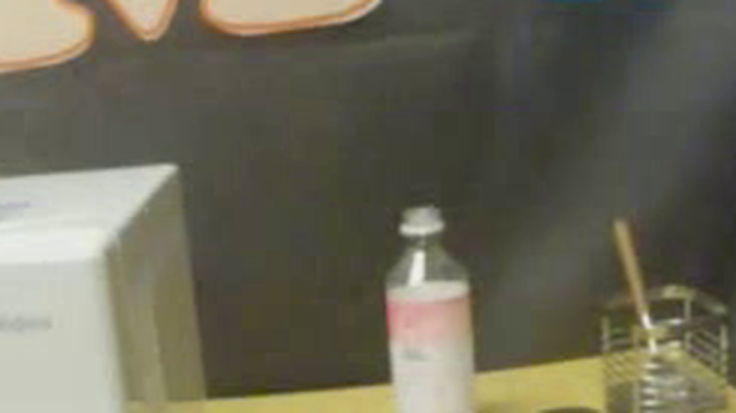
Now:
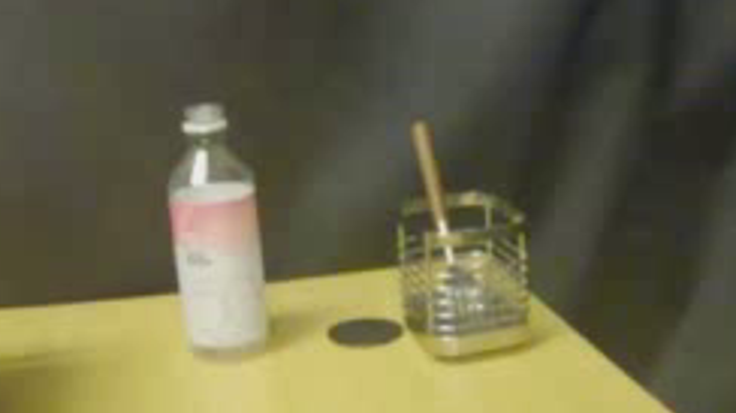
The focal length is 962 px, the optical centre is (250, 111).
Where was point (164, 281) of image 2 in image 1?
[377, 374]
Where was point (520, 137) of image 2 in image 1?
[715, 230]
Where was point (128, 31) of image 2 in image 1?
[338, 133]
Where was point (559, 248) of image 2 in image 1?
out of view
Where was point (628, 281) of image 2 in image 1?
out of view
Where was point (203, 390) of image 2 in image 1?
out of view
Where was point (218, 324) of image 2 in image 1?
out of view
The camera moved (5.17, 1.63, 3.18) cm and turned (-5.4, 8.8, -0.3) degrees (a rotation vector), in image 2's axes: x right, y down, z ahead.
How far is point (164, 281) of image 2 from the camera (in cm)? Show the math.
In image 1: (377, 374)
Lens distortion: too large to triangulate
Estimated depth: about 80.9 cm
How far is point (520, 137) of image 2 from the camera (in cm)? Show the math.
In image 1: (715, 230)
Lens distortion: too large to triangulate
Estimated depth: about 79.5 cm
